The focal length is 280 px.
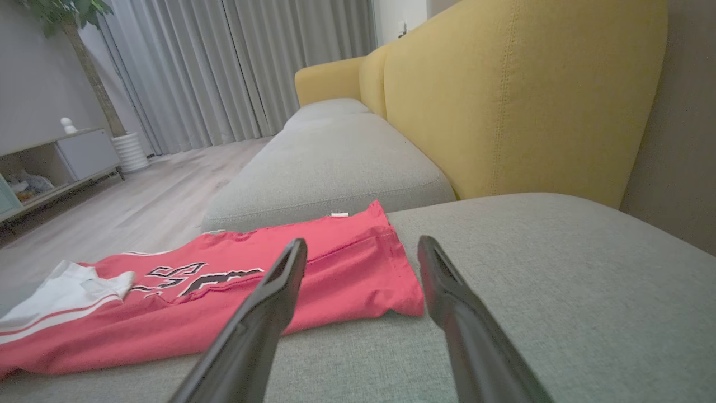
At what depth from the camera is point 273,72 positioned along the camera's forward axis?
3107 mm

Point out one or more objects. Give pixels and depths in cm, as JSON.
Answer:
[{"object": "wooden floor", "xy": [140, 207], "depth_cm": 172.4}]

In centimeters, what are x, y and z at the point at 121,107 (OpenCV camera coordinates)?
(-258.1, -127.4, 291.0)

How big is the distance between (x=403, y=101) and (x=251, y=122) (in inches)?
111.94

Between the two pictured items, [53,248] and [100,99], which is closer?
[53,248]

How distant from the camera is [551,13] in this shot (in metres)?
0.377

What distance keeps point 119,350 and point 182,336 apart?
4.3 centimetres

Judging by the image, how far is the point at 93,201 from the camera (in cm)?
201.2

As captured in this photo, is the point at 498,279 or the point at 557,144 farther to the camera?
the point at 557,144

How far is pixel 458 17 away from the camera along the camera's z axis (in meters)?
0.538

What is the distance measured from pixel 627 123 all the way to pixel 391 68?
0.924 meters

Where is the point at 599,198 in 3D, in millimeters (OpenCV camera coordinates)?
(462, -48, 515)

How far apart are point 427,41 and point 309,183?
49.4cm

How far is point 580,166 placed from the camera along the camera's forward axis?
478 millimetres

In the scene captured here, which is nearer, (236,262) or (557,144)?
(236,262)

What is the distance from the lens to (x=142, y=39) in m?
2.837

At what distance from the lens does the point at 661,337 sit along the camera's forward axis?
16.8 cm

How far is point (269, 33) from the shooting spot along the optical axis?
9.628 feet
